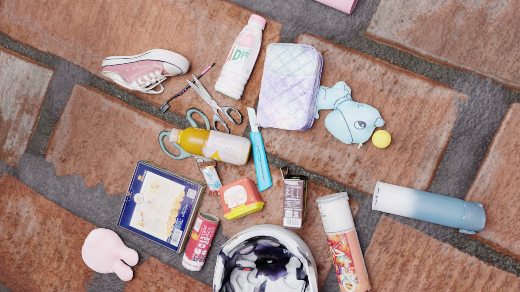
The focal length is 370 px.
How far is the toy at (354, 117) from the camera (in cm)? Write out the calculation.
Endpoints: (319, 86), (373, 132)
Physical size ≈ 15.9 cm
Size in the image = √((373 - 319)² + (132 - 86)²) = 71 px
Distance from the camera = focal length × physical size / size in the image = 370 × 15.9 / 71 = 82.9 cm
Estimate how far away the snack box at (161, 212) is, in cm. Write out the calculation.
Endpoints: (173, 172), (148, 239)
Physical size ≈ 18.1 cm
Size in the image = √((173 - 148)² + (239 - 172)²) = 72 px
Distance from the camera = focal length × physical size / size in the image = 370 × 18.1 / 72 = 93.0 cm
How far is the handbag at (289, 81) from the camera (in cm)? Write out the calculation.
Endpoints: (296, 43), (283, 129)
Physical size ≈ 19.7 cm
Size in the image = √((296 - 283)² + (129 - 43)²) = 87 px
Distance from the camera = focal length × physical size / size in the image = 370 × 19.7 / 87 = 83.8 cm
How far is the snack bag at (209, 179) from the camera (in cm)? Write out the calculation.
Endpoints: (206, 161), (215, 195)
Physical size ≈ 8.5 cm
Size in the image = √((215 - 206)² + (195 - 161)²) = 35 px
Distance from the camera = focal length × physical size / size in the image = 370 × 8.5 / 35 = 89.9 cm
